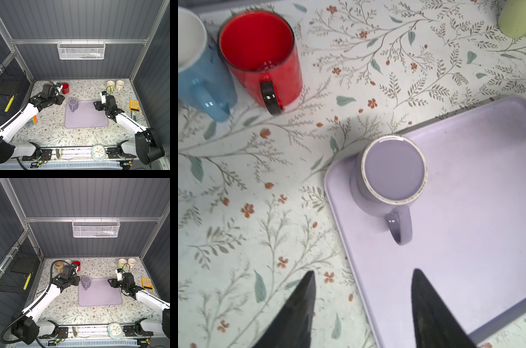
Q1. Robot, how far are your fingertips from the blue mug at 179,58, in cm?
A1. About 34.8 centimetres

